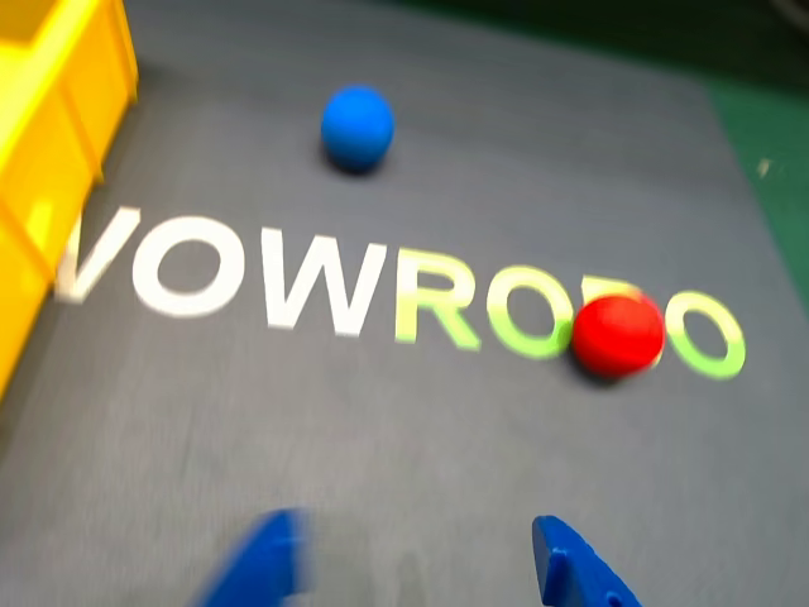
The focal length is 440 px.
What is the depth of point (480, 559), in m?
0.14
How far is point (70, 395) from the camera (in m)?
0.14
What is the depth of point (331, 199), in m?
0.20
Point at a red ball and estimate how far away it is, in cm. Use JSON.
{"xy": [617, 334], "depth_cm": 16.7}
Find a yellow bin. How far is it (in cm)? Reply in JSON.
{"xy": [51, 163], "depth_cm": 13.6}
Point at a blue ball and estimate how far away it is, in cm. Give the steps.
Pixel: (357, 125)
Opposite edges: (321, 130), (395, 130)
Apparent span = 395 - 321 = 74 px
Actual span ≈ 3.2 cm
Distance = focal length * actual span / apparent span = 440 * 3.2 / 74 = 19.0 cm
